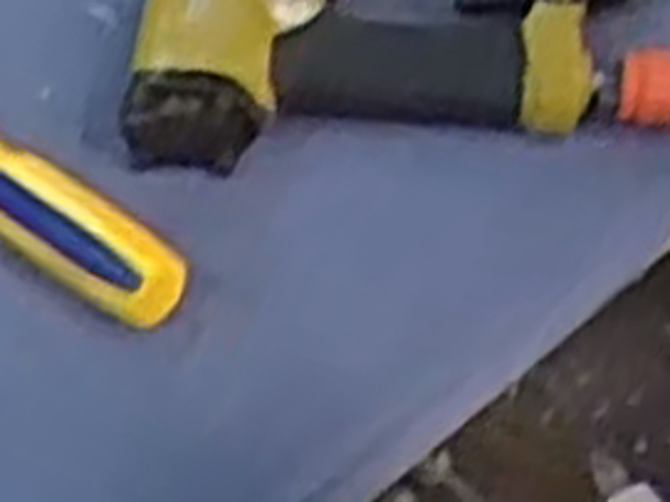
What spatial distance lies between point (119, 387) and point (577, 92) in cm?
20.0

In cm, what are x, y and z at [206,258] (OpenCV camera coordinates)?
(-4.6, 0.3, 71.1)

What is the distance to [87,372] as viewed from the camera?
701 millimetres

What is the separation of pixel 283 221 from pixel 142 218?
5.1 cm

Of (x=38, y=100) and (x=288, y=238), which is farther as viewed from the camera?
(x=38, y=100)

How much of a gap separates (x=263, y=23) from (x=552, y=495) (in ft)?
2.585

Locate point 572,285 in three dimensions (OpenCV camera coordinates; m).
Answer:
(0.087, 0.013, 0.729)

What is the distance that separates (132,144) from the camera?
28.61 inches

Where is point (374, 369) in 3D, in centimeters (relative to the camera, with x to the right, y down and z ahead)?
(1.4, 4.3, 71.1)

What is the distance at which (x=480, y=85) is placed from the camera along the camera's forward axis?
2.400 feet

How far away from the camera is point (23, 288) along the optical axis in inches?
27.83

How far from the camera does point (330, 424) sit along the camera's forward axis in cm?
71.1

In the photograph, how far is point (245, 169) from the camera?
0.724 meters

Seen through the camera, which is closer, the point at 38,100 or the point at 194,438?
the point at 194,438

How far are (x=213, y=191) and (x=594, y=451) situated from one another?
0.802m

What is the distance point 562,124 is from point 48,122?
20.3cm

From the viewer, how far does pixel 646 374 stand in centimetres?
147.4

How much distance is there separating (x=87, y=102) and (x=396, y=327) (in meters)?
0.160

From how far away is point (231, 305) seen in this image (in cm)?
70.5

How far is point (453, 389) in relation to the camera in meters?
0.712
